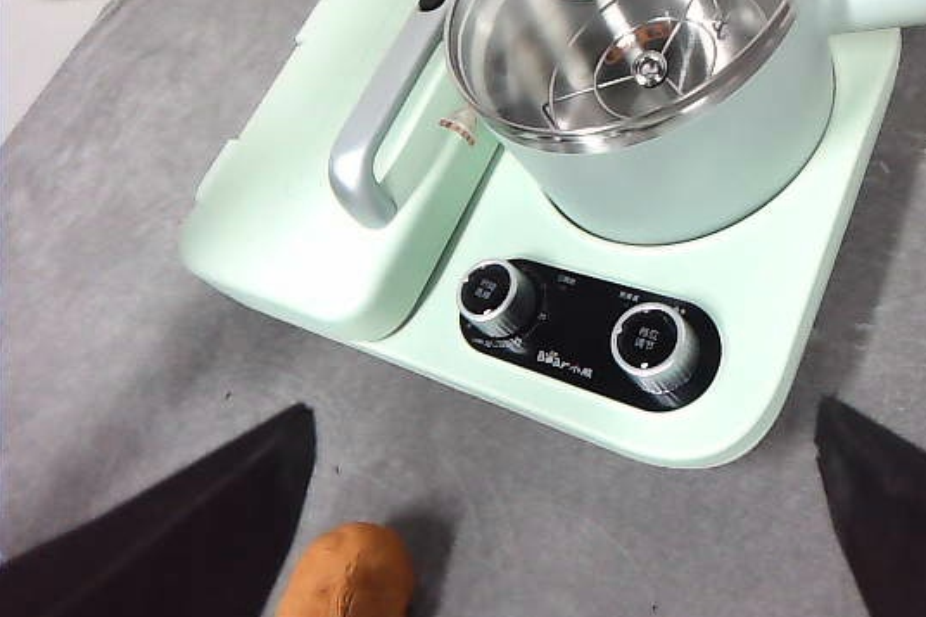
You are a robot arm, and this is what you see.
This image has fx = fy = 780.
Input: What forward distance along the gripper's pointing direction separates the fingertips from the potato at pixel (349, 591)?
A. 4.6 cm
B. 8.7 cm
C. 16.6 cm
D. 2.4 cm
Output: C. 16.6 cm
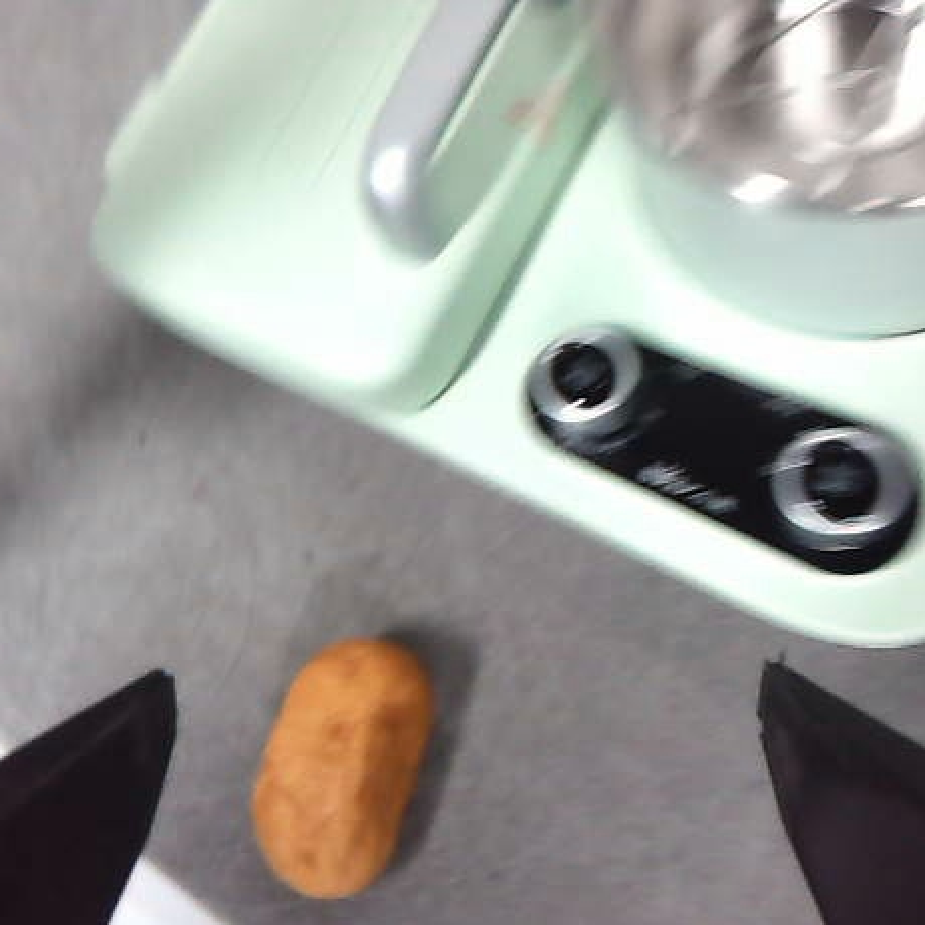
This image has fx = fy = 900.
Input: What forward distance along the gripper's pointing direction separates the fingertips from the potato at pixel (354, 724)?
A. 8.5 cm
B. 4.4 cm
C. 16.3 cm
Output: C. 16.3 cm
